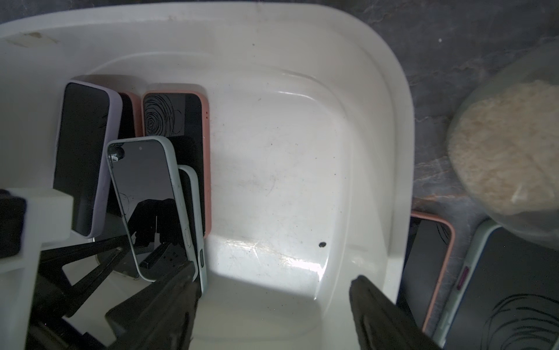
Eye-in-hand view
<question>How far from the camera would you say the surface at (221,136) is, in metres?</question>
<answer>0.200 m.</answer>
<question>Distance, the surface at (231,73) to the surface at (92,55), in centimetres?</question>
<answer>12.7 cm.</answer>
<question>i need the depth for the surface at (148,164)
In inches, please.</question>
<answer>7.7 in.</answer>
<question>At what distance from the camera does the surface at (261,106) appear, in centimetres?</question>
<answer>18.4 cm.</answer>
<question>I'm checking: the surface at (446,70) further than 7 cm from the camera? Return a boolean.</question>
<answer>True</answer>
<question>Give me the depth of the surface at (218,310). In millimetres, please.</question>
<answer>229 mm.</answer>
